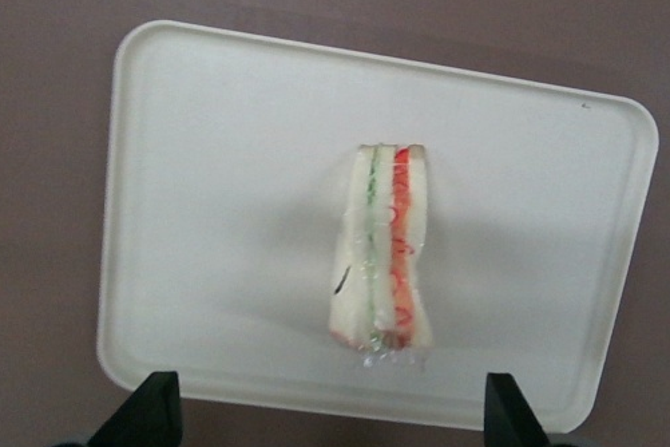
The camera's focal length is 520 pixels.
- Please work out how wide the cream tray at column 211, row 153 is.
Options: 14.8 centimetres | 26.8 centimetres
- 26.8 centimetres
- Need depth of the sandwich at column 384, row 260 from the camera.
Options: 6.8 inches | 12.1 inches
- 12.1 inches
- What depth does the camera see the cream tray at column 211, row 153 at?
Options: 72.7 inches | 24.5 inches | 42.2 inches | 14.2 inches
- 14.2 inches
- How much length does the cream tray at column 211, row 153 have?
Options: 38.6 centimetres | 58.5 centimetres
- 38.6 centimetres
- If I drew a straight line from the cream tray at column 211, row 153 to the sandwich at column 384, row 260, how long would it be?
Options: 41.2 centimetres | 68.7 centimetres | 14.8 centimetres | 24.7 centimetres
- 14.8 centimetres
